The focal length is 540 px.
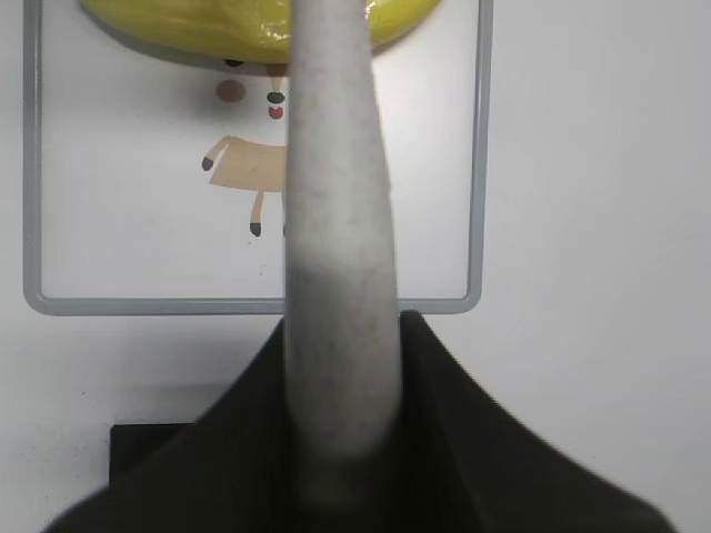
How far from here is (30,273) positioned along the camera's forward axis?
26.2cm

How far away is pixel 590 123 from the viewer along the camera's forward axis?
0.29 m

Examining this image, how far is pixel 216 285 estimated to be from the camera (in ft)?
0.89

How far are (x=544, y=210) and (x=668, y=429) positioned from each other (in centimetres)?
14.6

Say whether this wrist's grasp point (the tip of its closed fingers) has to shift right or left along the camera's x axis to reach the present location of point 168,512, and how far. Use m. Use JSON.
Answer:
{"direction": "left", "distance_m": 0.019}

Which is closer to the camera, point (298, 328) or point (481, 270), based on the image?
point (298, 328)

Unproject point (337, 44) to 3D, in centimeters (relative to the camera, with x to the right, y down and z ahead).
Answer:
(-0.3, -3.3, 8.9)

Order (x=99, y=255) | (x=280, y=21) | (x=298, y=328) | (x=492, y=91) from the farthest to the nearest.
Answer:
(x=492, y=91)
(x=99, y=255)
(x=280, y=21)
(x=298, y=328)

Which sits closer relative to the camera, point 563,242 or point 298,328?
point 298,328

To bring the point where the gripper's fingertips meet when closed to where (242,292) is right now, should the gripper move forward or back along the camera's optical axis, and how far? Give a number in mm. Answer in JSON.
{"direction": "forward", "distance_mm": 153}

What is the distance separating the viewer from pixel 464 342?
29.5 cm

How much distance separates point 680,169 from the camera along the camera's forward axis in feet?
0.99

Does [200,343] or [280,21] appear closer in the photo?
[280,21]

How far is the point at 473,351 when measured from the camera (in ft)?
0.97

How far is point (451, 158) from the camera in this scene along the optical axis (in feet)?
0.93

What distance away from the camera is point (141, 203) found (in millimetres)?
265

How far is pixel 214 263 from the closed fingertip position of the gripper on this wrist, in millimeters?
167

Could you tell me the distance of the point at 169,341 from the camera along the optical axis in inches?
10.90

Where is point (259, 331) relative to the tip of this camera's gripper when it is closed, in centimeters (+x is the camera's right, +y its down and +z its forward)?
(-5.0, 1.9, 16.1)

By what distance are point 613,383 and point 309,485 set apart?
271 millimetres

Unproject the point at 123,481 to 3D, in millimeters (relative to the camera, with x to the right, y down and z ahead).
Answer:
(-28, 28, 65)

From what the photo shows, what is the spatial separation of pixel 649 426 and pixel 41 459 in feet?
1.06

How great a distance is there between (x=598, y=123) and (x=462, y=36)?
8.8 cm

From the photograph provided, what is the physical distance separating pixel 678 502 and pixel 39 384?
35.4cm

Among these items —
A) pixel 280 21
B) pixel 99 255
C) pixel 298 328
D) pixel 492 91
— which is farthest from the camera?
pixel 492 91

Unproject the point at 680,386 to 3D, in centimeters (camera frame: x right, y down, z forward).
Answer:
(18.3, 8.0, 31.2)

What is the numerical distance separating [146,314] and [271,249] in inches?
2.77
